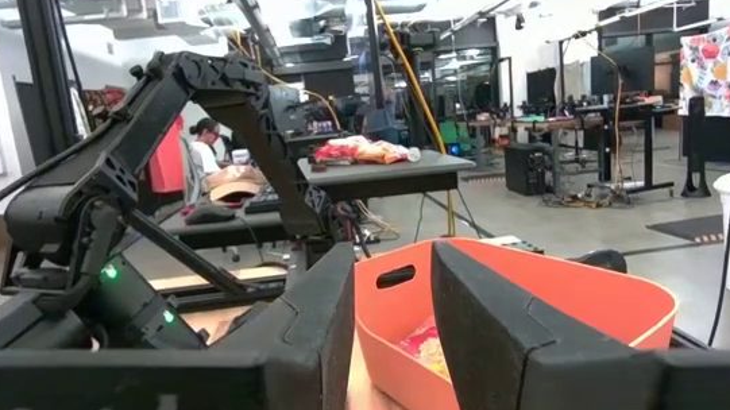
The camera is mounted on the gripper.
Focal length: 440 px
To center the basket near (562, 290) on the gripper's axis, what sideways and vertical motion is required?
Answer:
right by 7.7 inches, then down by 7.7 inches
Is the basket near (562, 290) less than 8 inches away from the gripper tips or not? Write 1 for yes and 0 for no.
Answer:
0
